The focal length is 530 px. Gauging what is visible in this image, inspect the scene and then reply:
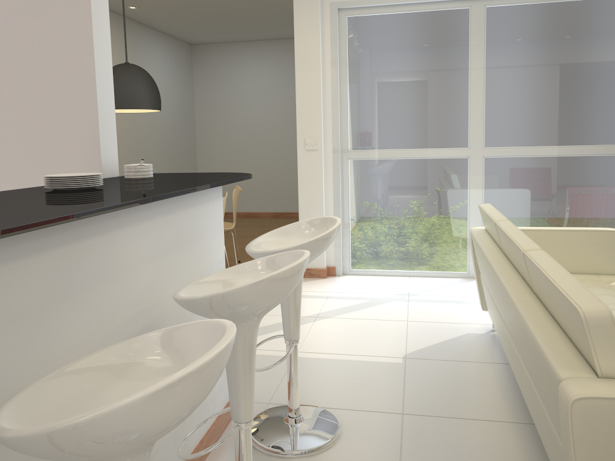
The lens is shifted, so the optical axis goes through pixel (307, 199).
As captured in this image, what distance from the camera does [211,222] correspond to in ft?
7.94

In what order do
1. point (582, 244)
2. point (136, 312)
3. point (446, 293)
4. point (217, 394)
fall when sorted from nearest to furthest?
point (136, 312) → point (217, 394) → point (582, 244) → point (446, 293)

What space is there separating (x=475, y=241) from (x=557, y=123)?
216 cm

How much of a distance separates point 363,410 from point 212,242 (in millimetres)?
1167

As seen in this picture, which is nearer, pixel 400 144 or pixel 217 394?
pixel 217 394

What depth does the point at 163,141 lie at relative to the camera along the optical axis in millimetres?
8631

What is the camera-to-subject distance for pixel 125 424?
2.68 ft

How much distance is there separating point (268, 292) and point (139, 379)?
0.52 meters

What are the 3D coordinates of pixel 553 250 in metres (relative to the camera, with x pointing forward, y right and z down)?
(3.60, 1.67, 0.34)

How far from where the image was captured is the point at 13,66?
2696 mm

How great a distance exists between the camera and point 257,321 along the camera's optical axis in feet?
5.55

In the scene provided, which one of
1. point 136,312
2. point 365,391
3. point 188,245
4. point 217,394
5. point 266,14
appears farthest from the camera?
point 266,14

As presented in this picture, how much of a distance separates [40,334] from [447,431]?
6.31 feet

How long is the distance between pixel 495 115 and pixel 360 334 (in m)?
2.55

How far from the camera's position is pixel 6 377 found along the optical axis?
121cm

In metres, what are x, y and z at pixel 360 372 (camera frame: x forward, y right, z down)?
(3.16, 0.31, 1.03)

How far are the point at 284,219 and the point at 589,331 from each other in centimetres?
818

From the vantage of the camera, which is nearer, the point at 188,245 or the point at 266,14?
the point at 188,245

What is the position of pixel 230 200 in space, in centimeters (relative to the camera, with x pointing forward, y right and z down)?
(991, -143, 2)

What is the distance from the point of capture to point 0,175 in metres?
2.78

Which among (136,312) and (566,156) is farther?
(566,156)

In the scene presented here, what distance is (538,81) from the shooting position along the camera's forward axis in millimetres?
4912

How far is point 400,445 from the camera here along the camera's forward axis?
2.39 metres
